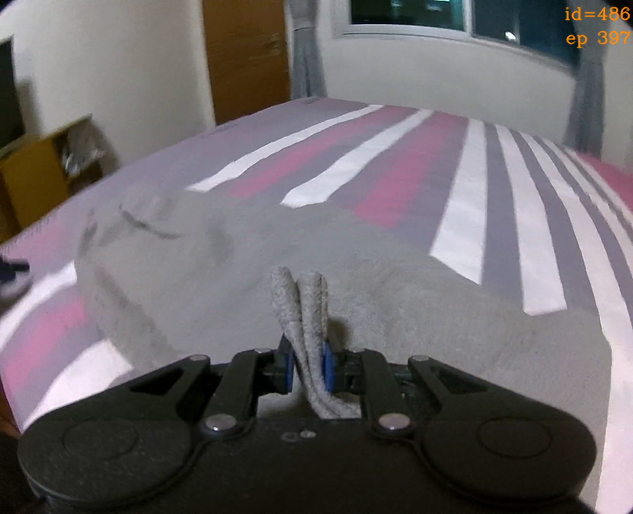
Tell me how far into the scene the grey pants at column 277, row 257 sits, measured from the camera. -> 270 mm
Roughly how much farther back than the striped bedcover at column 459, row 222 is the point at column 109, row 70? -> 960 mm
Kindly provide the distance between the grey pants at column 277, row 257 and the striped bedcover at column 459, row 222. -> 216 mm
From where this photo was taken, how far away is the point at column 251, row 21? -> 1555 mm
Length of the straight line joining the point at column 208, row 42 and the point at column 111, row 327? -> 2556 mm
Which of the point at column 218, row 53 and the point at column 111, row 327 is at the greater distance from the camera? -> the point at column 218, row 53
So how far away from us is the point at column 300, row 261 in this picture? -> 261 mm
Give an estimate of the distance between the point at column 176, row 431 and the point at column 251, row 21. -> 2427 mm
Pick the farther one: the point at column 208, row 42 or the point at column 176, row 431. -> the point at column 208, row 42
